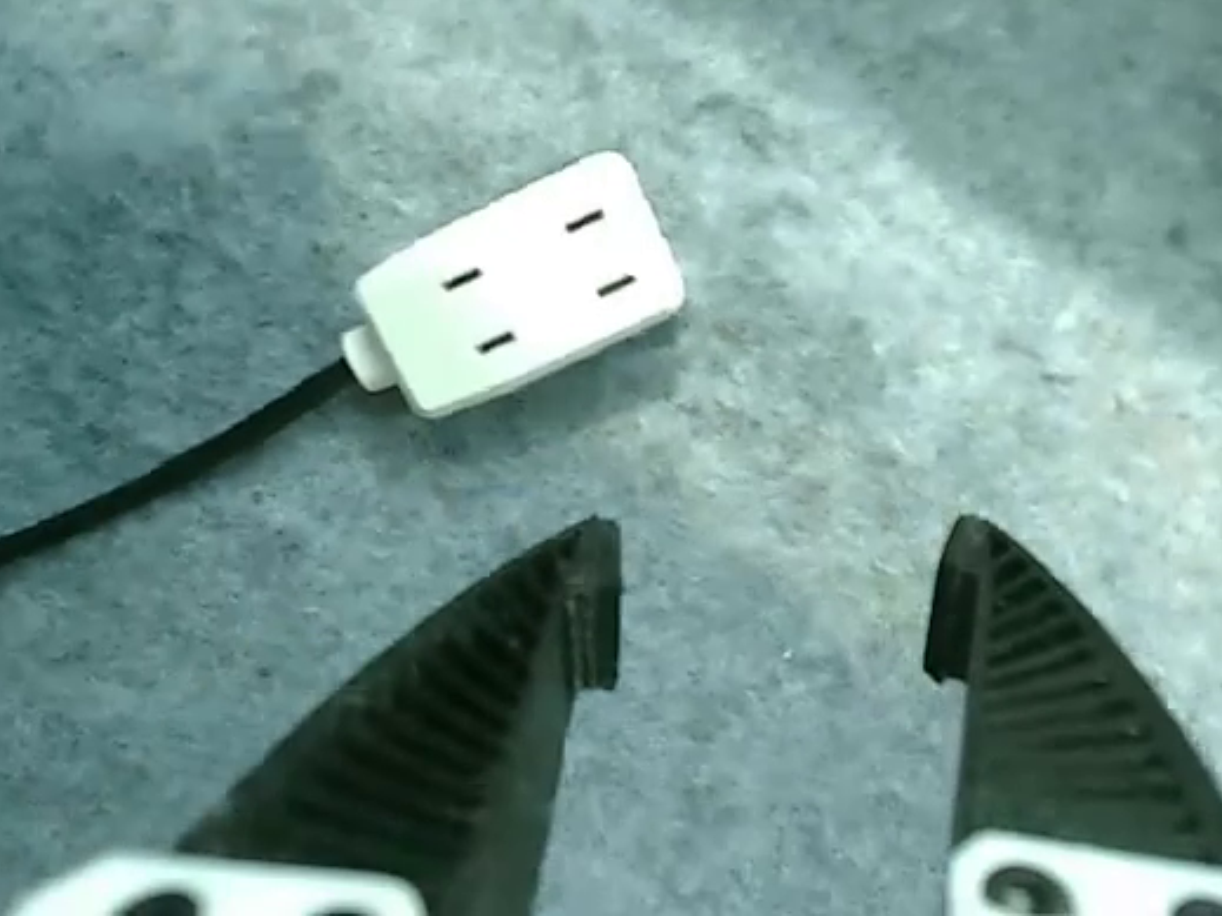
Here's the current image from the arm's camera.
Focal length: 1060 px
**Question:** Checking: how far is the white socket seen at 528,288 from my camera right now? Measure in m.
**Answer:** 0.172 metres.

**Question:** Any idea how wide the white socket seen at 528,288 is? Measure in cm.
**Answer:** 2.9 centimetres.

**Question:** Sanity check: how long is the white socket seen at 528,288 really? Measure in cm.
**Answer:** 5.9 centimetres.

